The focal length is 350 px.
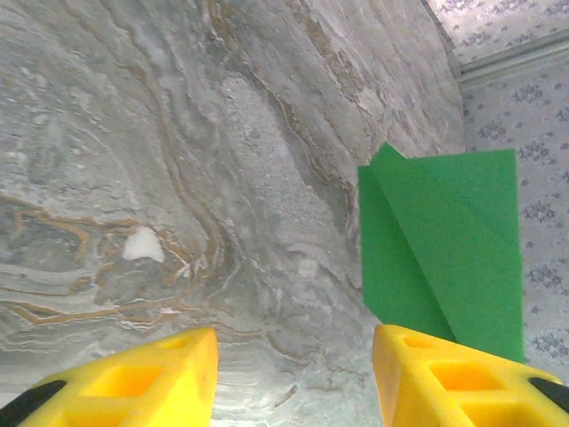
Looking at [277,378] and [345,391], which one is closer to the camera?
[277,378]

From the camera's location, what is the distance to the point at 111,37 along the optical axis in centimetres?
17.5

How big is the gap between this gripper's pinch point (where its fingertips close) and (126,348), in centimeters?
11.3

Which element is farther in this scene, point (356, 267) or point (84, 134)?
point (356, 267)

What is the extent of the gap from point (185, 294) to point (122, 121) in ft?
0.319

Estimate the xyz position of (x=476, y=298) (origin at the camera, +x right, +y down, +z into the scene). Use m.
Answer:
(0.109, 0.049, 0.202)

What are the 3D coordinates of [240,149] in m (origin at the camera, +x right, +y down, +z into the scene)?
(-0.032, -0.043, 0.232)

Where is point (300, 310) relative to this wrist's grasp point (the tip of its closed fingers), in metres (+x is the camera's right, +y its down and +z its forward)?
(0.007, 0.038, 0.170)

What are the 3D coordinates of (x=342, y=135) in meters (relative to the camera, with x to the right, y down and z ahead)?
(0.051, -0.074, 0.329)

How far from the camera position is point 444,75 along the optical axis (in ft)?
1.928

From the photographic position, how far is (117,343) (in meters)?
0.164

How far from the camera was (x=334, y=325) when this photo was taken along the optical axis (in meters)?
0.294

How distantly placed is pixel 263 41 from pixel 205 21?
52 mm

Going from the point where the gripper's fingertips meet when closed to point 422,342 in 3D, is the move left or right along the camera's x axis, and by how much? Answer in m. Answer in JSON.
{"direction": "right", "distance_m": 0.029}

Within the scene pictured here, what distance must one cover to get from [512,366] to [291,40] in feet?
0.916

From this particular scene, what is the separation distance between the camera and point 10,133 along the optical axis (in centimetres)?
14.0

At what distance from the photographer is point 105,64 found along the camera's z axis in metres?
0.171

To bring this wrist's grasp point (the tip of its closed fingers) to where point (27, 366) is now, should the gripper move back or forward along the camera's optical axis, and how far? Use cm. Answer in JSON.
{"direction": "forward", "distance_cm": 4.5}

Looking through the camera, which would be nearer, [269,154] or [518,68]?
[269,154]

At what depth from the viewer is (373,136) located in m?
0.375

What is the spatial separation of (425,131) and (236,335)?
40.8 cm

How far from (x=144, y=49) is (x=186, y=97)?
3.2cm

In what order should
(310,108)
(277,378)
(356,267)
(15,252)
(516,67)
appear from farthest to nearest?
(516,67) → (356,267) → (310,108) → (277,378) → (15,252)

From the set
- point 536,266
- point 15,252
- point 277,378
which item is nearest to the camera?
point 15,252

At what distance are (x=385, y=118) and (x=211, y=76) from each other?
242mm

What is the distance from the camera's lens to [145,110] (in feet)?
0.606

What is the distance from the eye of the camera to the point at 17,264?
13.9cm
